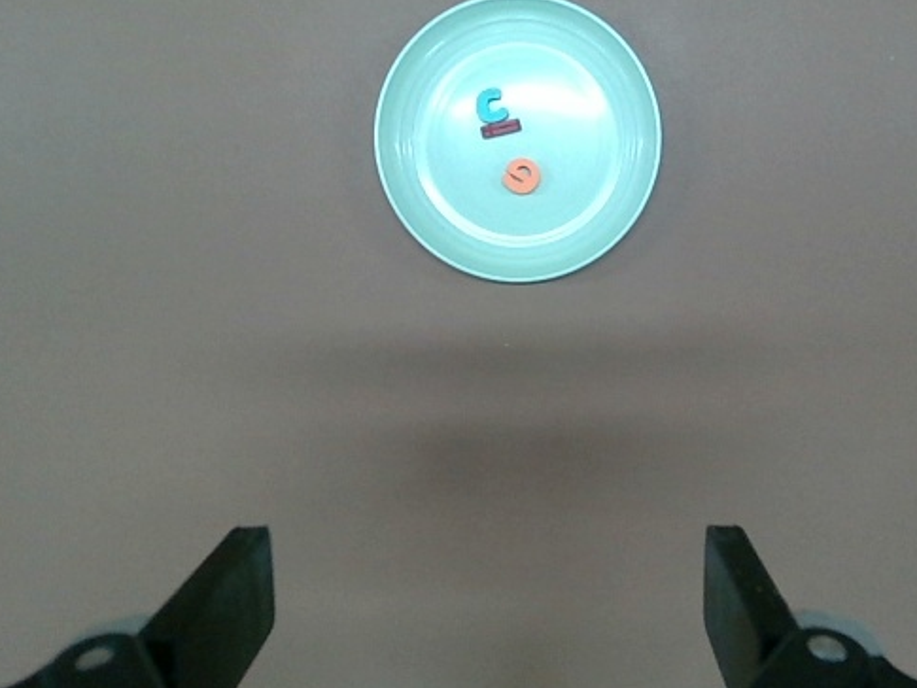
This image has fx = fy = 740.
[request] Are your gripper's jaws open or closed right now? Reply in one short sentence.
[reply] My gripper's jaws are wide open.
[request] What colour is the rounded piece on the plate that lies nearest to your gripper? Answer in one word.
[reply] Orange
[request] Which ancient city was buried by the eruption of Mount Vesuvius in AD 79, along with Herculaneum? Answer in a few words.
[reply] The Roman city of Pompeii
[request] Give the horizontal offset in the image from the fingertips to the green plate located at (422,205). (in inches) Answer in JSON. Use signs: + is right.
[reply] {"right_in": -2.8}
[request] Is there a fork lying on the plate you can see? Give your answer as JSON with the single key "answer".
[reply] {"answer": "no"}
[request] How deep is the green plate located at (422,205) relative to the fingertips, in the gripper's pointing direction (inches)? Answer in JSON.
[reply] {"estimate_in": 14.4}
